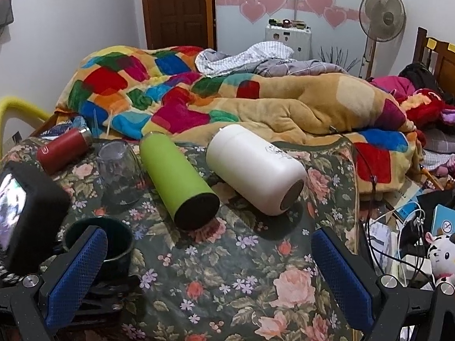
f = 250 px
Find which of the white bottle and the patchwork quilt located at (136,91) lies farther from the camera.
Comparing the patchwork quilt located at (136,91) and the white bottle, the more distant object is the patchwork quilt.

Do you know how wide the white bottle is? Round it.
A grasp on the white bottle requires a jaw opening of about 0.08 meters.

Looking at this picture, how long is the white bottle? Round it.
The object referred to as the white bottle is roughly 0.14 meters long.

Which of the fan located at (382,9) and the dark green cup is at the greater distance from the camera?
Looking at the fan located at (382,9) and the dark green cup, the one further back is the fan.

